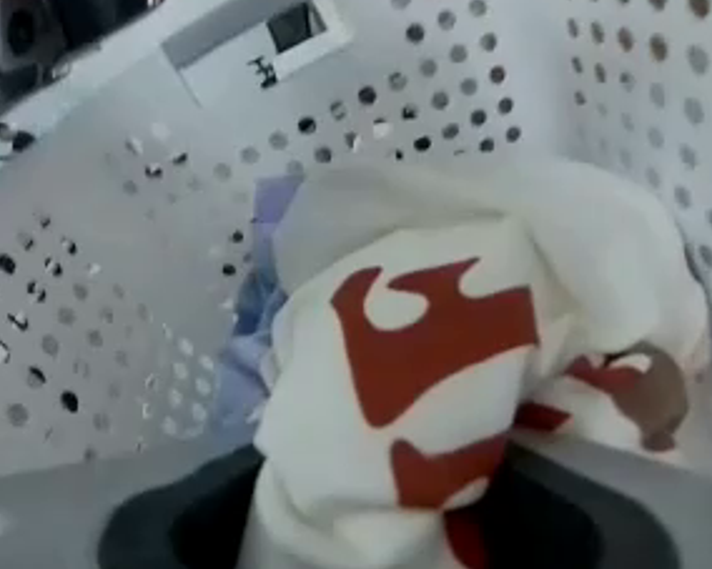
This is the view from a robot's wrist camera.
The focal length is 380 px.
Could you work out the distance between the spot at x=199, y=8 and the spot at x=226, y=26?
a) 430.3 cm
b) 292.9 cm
a) 430.3 cm

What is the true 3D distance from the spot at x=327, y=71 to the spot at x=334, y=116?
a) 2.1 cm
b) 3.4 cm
a) 2.1 cm

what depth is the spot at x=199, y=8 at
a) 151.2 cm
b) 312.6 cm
b) 312.6 cm

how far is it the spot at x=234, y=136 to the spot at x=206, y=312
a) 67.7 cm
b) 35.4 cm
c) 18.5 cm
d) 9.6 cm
d) 9.6 cm

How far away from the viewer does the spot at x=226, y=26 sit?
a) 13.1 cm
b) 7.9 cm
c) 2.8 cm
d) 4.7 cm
a) 13.1 cm

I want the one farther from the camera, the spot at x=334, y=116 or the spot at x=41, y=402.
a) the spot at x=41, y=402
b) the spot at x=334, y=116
b) the spot at x=334, y=116

